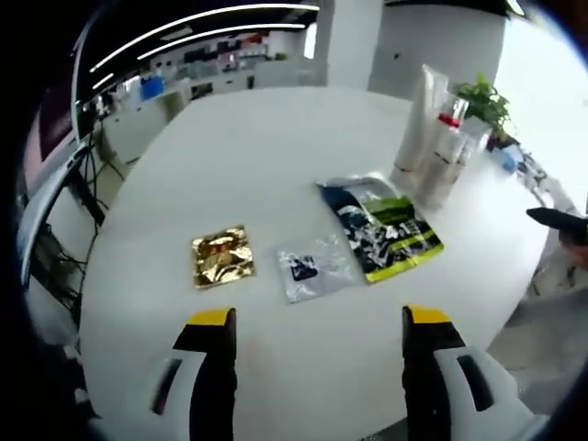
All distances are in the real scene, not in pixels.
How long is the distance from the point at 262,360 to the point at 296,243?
116 millimetres

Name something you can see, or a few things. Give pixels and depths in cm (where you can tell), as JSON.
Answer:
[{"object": "green-and-black pouch", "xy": [381, 230], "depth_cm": 21.2}, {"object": "gold sachet", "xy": [221, 257], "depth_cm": 17.7}, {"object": "white table", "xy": [276, 156], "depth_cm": 30.4}, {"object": "clear packet", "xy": [312, 268]}]

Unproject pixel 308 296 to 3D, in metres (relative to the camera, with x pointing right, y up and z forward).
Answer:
(-0.004, -0.061, 0.161)

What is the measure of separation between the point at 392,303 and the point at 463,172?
421mm

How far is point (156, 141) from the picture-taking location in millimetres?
368

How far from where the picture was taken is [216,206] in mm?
222

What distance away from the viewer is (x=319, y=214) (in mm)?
224

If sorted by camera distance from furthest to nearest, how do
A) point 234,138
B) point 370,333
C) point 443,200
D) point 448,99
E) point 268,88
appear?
point 268,88, point 234,138, point 443,200, point 448,99, point 370,333

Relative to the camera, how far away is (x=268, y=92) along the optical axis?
689 mm

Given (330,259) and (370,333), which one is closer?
(370,333)

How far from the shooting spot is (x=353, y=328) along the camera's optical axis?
0.144 meters

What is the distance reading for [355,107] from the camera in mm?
585

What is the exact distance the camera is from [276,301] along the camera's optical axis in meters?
0.156

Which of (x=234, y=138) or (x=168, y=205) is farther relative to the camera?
(x=234, y=138)

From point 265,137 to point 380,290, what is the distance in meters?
0.342

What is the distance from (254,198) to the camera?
0.768ft

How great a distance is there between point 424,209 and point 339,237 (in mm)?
144

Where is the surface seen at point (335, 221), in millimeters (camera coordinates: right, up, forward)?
(26, 5, 217)
